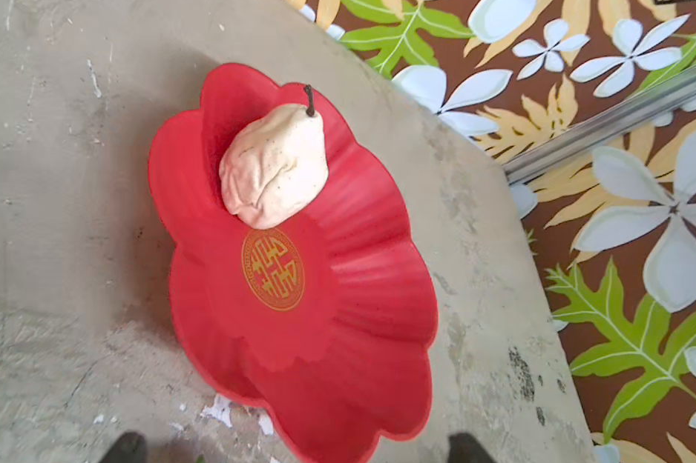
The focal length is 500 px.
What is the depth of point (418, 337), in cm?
37.3
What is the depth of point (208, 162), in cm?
33.1
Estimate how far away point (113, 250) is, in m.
0.279
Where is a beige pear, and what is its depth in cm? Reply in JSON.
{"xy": [272, 164], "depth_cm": 31.1}
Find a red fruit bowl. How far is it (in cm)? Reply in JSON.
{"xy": [302, 303], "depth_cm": 36.4}
